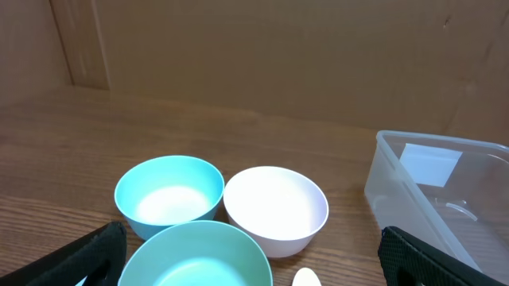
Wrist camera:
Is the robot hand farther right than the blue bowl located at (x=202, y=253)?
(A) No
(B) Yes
B
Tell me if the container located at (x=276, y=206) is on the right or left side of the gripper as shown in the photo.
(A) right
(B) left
A
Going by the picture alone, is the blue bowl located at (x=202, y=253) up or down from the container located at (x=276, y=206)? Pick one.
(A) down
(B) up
A
